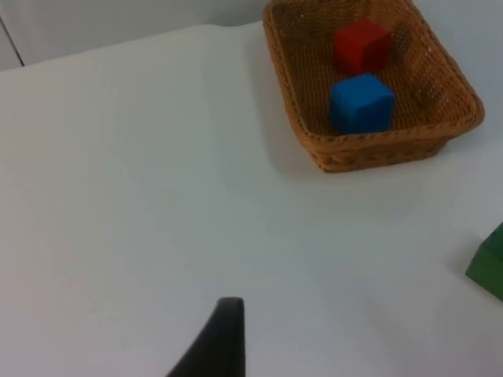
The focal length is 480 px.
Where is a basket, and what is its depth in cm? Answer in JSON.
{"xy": [378, 151], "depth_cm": 49.4}
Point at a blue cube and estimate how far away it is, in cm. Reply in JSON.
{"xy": [361, 103], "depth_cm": 50.7}
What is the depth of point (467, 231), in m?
0.474
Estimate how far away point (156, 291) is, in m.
0.446
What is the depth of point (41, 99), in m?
0.637
